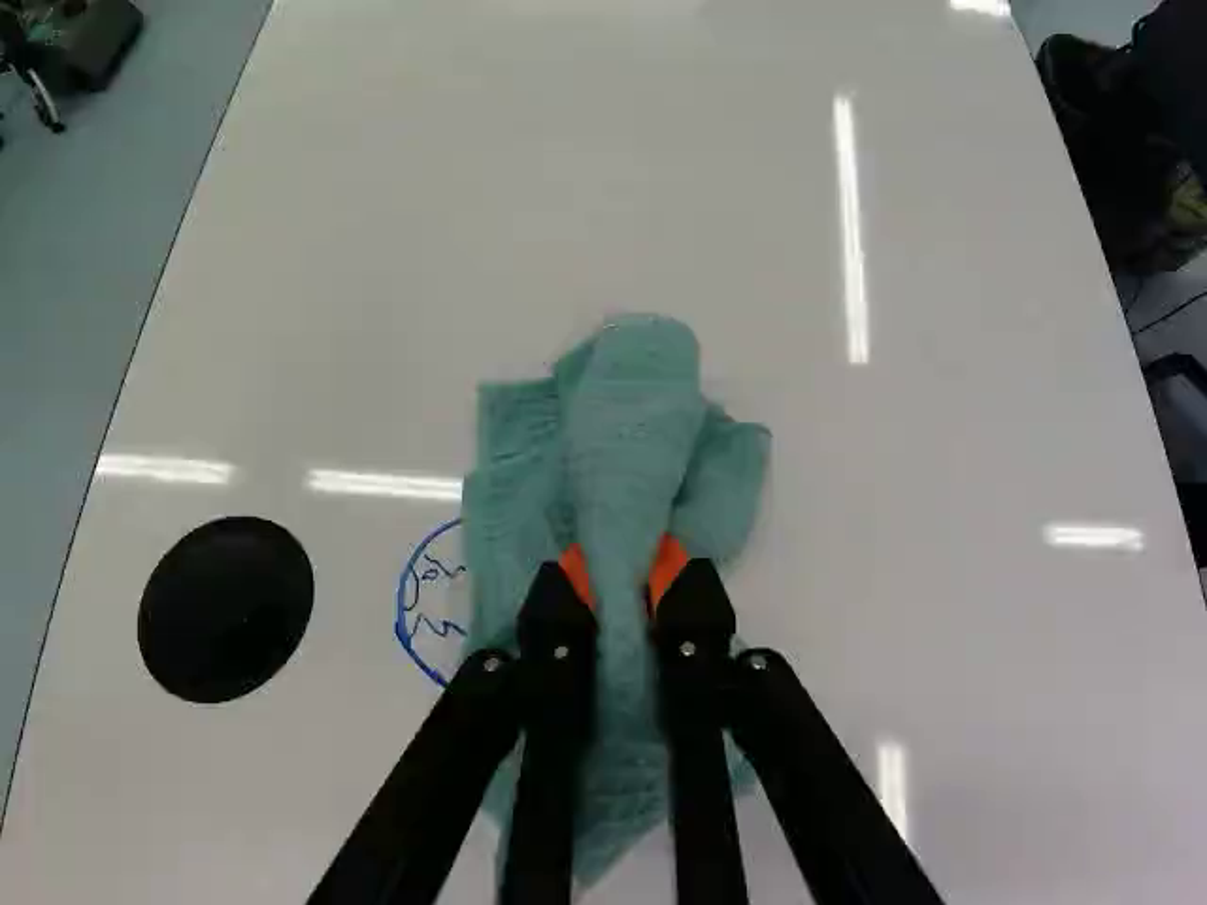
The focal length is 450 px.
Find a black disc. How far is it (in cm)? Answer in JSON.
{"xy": [225, 608], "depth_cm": 21.7}
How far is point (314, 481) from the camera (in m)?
0.236
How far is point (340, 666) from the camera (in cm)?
21.1
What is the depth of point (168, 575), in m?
0.221
